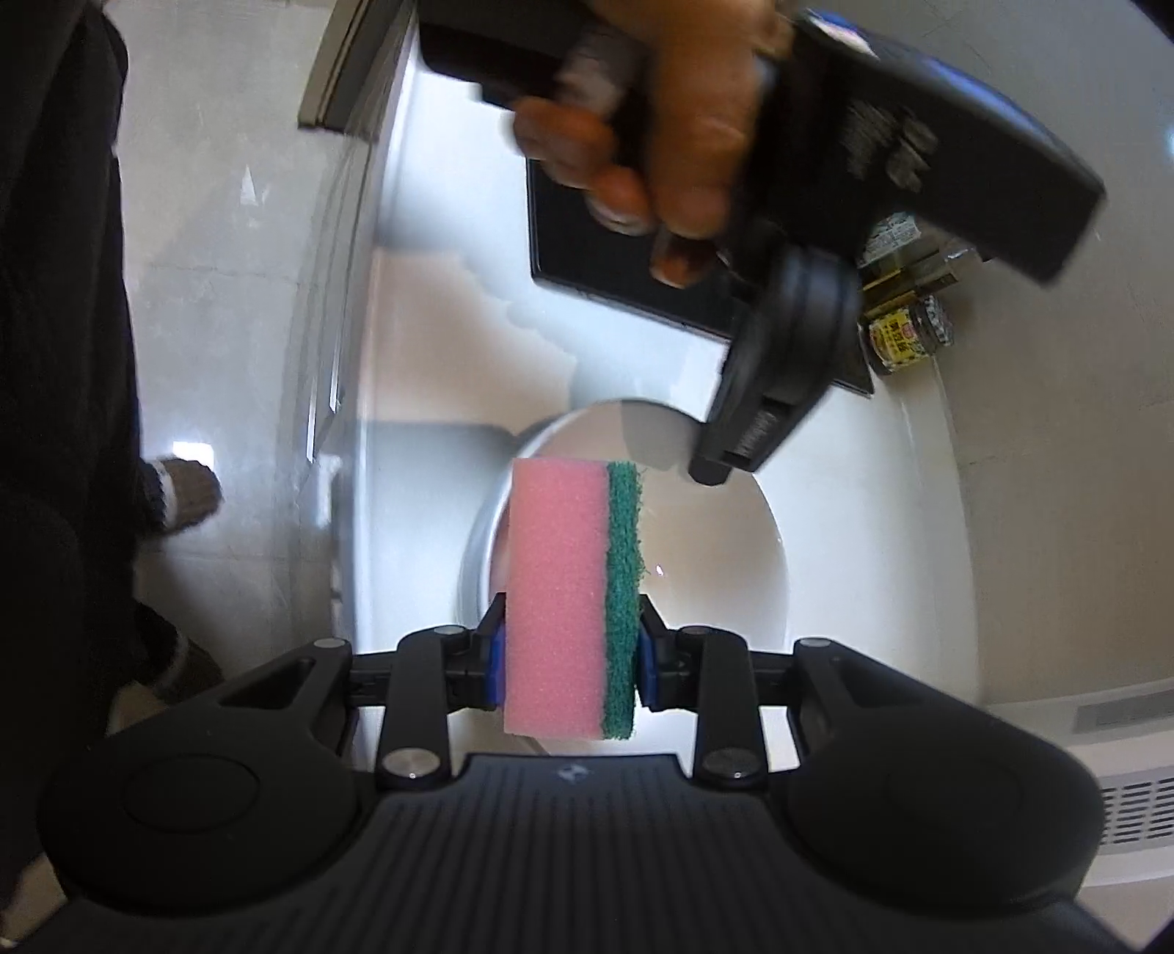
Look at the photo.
How wide is the sponge at (572, 588) from the gripper's point of view? I need it in m. 0.030 meters
Which is farther from the spot the photo was taken from, the yellow label at (899, 346) or the sponge at (572, 588)? the yellow label
Measure how far the sponge at (572, 588) and the yellow label at (899, 346) are from each other. I need it in m. 0.579 meters
